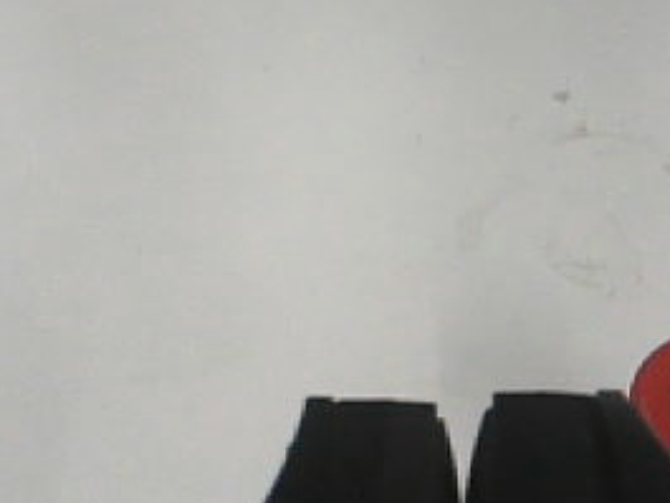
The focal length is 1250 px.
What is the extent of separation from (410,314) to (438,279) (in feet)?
0.05

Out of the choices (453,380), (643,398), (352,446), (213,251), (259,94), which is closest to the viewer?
(352,446)

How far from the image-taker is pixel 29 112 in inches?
17.33

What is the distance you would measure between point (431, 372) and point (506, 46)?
0.13 m

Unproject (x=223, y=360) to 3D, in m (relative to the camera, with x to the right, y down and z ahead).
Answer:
(-0.032, 0.031, 0.371)

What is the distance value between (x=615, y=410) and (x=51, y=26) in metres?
0.40

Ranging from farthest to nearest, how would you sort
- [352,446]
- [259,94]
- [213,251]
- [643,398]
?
[259,94]
[213,251]
[643,398]
[352,446]

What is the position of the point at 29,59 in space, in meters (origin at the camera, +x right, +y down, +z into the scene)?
(-0.108, -0.069, 0.457)

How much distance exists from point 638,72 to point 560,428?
33.9cm

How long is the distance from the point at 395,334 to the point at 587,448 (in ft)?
0.89

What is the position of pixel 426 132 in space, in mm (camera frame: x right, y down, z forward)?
(30, -40, 415)

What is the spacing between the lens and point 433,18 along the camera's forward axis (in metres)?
0.45

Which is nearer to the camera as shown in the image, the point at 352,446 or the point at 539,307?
the point at 352,446

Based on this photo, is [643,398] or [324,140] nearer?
[643,398]

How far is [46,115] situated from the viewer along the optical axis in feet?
1.44

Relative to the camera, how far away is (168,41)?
17.93 inches

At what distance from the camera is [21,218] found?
41.1 centimetres

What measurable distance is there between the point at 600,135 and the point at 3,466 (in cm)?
20.6

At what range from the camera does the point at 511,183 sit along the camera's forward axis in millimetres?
398

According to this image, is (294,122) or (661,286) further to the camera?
(294,122)

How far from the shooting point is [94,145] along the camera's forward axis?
42.7cm

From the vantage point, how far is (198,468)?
352 millimetres

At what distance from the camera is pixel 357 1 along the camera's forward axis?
458mm
